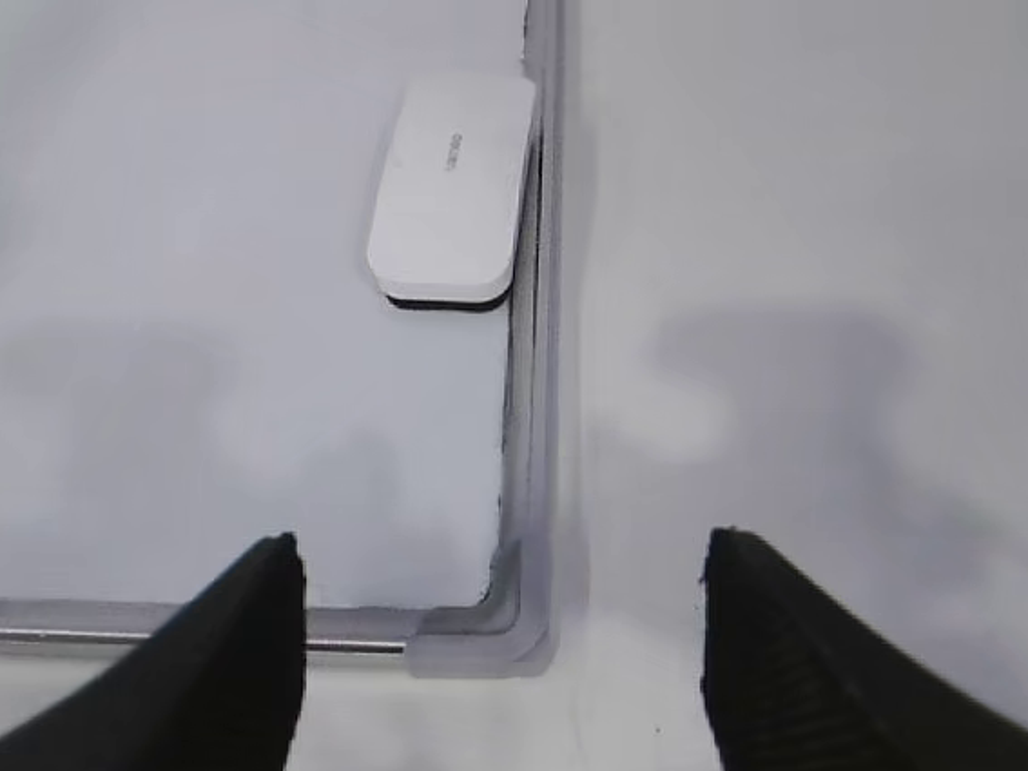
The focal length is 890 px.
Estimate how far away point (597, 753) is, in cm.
29.7
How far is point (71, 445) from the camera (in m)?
0.366
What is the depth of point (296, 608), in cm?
11.6
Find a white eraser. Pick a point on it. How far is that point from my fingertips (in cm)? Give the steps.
Where the fingertips would meet: pixel (499, 589), depth ≈ 12.1 cm
White eraser: pixel (441, 245), depth ≈ 37.2 cm
Ahead = object depth − fingertip depth = 37.2 − 12.1 = 25.1 cm
Right of the fingertips ≈ -2.7 cm
Down from the fingertips ≈ -9.1 cm
Total distance = √(ahead² + right² + down²) = √(25.1² + (-2.7)² + (-9.1)²) = 26.8 cm
